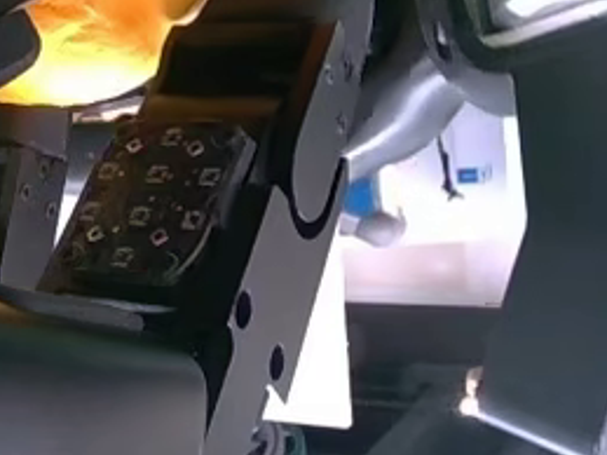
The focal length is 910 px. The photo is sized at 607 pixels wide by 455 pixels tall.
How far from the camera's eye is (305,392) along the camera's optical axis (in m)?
2.671

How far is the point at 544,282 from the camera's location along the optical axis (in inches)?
8.80

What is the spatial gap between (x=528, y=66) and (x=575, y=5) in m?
0.018

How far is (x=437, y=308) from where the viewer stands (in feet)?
21.203

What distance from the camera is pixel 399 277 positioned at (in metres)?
6.417

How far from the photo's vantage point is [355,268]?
6.413 metres

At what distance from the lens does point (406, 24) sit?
10.73 inches

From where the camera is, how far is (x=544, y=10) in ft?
0.743

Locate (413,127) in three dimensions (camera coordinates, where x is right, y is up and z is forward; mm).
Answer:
(34, 32, 293)

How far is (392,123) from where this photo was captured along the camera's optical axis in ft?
0.955

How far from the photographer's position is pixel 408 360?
260.59 inches

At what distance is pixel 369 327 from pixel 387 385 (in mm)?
453

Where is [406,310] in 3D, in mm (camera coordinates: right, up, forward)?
(691, -556, 6509)

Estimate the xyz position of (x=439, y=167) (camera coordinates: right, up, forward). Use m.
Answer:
(0.676, 0.309, 4.718)
